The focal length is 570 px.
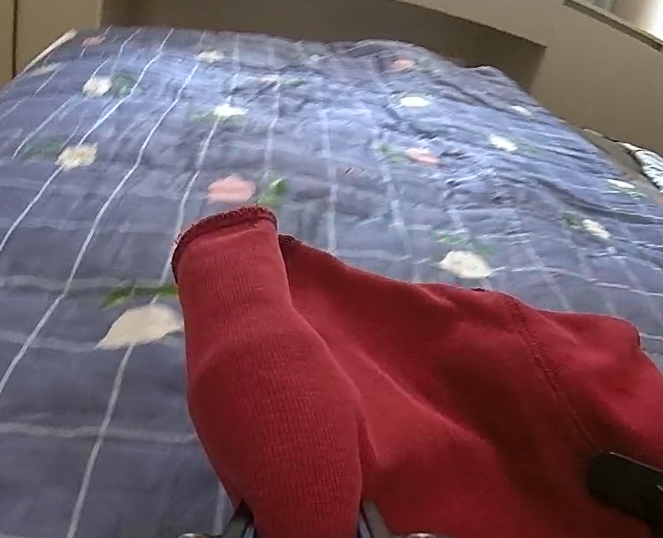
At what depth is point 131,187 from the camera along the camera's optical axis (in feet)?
1.574

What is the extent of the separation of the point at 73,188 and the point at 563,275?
454mm

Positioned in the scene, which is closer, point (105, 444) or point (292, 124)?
point (105, 444)

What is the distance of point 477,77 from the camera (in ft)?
3.769

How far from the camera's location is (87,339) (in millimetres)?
315

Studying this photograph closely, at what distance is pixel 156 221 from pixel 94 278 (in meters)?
0.089

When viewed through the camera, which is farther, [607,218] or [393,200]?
[607,218]

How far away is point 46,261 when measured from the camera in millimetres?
368

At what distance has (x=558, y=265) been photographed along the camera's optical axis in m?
0.524

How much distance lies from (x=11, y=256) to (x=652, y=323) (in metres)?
0.560

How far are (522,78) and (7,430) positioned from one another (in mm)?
1864

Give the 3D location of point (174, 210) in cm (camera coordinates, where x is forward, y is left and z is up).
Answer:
(45.8, 13.0, 5.2)

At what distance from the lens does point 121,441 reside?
26.0cm

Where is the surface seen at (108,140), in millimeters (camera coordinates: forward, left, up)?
(559, 232, 144)

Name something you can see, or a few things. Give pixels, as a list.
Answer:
- small dark red knit garment (422, 383)

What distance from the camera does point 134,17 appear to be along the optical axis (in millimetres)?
1670

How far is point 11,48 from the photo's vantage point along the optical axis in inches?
57.43
